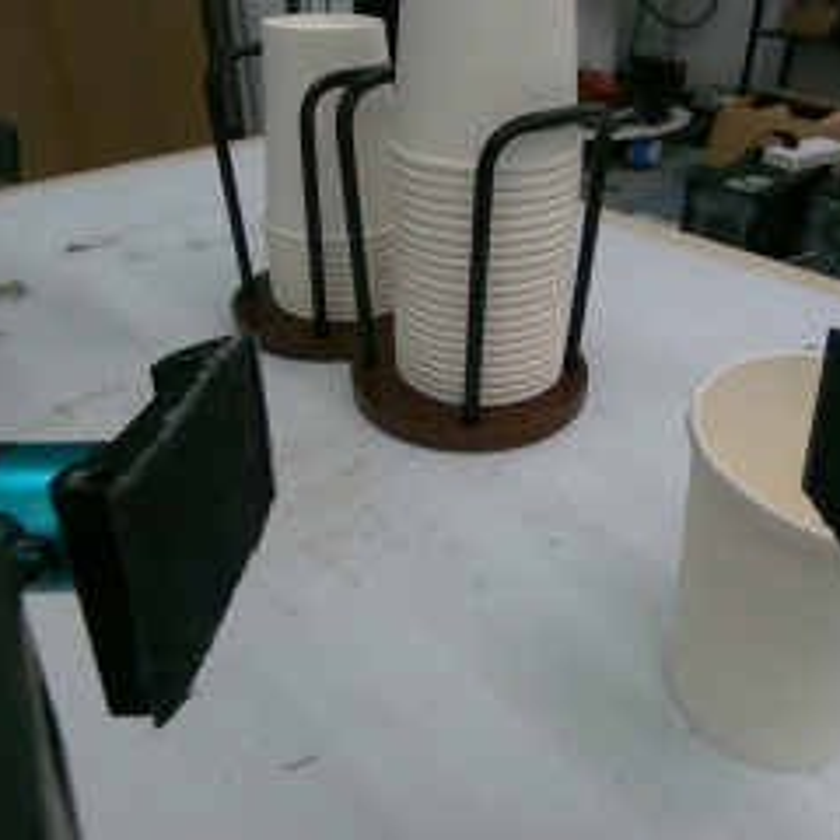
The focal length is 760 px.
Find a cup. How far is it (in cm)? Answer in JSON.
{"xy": [785, 568], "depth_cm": 15.4}
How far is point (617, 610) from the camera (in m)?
0.24
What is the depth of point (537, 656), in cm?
22.8
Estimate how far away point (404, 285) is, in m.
0.31
